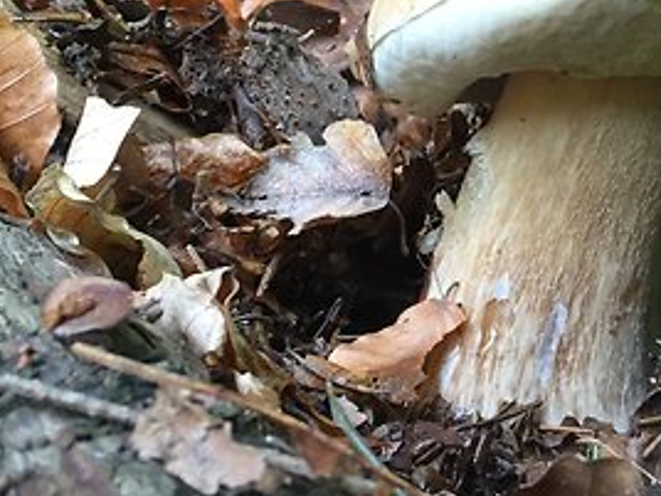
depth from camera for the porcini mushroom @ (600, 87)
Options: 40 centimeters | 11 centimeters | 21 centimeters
40 centimeters

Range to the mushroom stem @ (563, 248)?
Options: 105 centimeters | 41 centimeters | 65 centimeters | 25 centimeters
41 centimeters

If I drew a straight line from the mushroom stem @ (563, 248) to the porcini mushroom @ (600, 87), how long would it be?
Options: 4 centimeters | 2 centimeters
4 centimeters

